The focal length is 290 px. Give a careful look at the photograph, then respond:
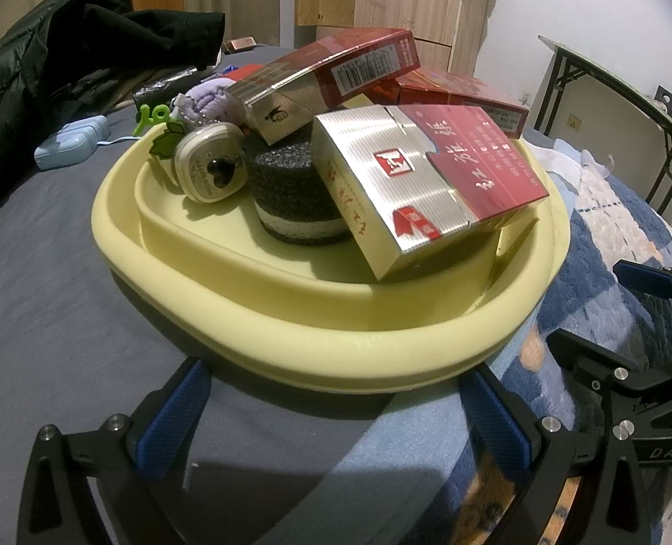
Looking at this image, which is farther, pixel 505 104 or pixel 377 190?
pixel 505 104

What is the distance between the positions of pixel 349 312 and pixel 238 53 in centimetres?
60.0

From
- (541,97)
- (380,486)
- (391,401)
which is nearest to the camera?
(380,486)

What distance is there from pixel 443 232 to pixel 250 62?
0.490 metres

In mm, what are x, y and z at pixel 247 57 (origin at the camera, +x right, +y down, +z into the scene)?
(-158, -394, 407)

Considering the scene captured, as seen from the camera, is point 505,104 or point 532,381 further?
point 505,104

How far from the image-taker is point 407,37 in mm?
99

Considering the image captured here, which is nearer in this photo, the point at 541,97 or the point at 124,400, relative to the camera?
the point at 124,400

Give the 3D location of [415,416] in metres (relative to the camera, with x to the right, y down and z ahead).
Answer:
(0.029, 0.052, 0.093)

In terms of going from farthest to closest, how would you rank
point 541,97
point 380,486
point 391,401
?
point 541,97
point 391,401
point 380,486

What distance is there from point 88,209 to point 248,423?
0.199 metres

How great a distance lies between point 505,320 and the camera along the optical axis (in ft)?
0.283

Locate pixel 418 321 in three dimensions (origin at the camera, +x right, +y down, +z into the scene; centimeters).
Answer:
(2.9, 1.7, 9.9)

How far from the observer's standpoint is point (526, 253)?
0.339 feet

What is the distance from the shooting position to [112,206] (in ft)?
0.365

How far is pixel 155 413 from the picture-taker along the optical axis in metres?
0.065

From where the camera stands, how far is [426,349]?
7.4cm

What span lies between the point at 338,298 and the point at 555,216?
124 mm

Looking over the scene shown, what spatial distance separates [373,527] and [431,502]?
0.022 meters

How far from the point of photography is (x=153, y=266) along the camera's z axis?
0.084 metres

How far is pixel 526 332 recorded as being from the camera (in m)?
0.116

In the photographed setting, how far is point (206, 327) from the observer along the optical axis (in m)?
0.075

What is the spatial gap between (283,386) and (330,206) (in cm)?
7.4
